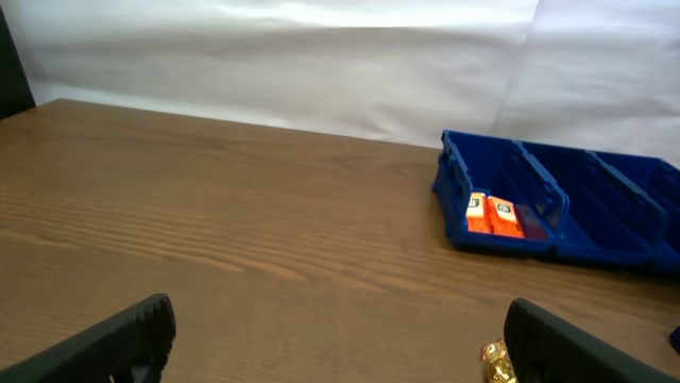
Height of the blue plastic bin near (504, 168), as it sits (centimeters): 8.3
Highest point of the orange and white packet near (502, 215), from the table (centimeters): 4.0
